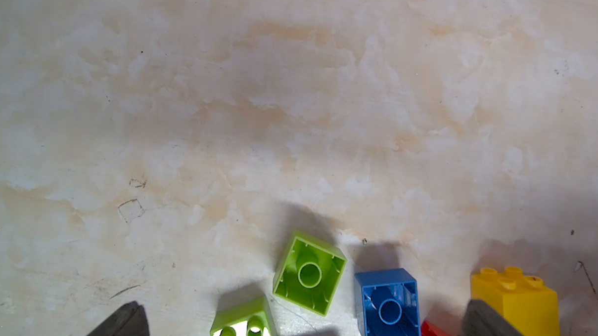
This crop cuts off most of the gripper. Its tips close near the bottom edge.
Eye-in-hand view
Prompt: Looking at the image, does the yellow brick near (518, 295) sit to the right of the end effector?
Response: yes

Prompt: How far is the green brick near (306, 278) in front of your fingers, counting only the gripper's forward direction in metres? A rough figure will do.
Response: 0.07 meters

Prompt: how far ahead of the gripper tips is the yellow brick near (518, 295) along its axis
In metres, please. A rough figure will do.
Response: 0.06 meters

